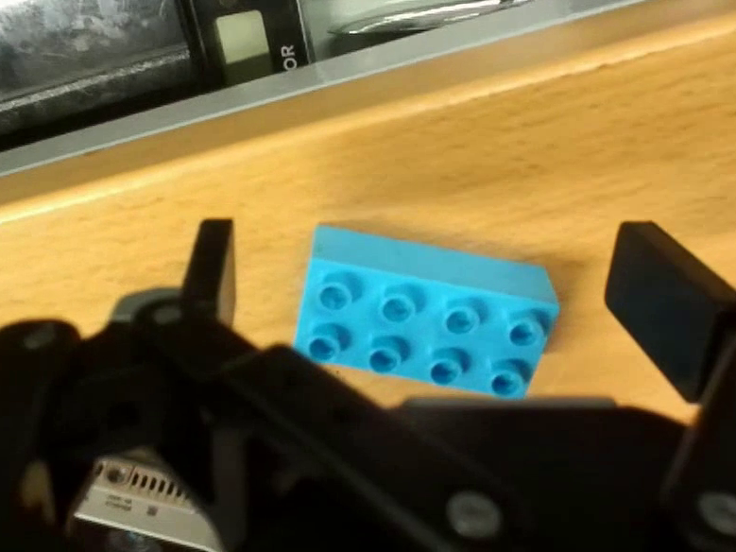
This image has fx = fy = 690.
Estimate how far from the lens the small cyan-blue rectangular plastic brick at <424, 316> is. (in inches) I'd estimate 7.5 in.
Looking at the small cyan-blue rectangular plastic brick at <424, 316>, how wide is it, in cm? Close to 3.8 cm.
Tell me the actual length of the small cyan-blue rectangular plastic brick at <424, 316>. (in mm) Approximately 68 mm.
